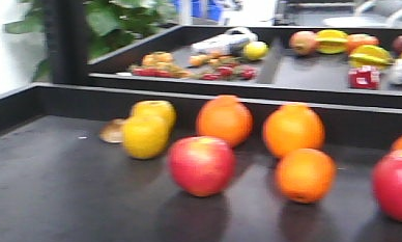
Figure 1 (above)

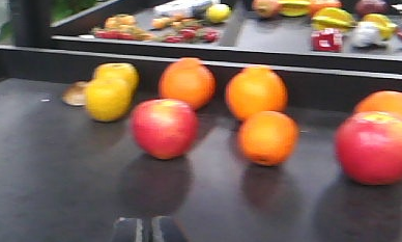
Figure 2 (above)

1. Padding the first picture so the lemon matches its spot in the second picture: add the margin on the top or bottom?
Bottom
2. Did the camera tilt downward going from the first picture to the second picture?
Yes
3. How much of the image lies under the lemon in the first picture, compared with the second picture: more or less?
Less
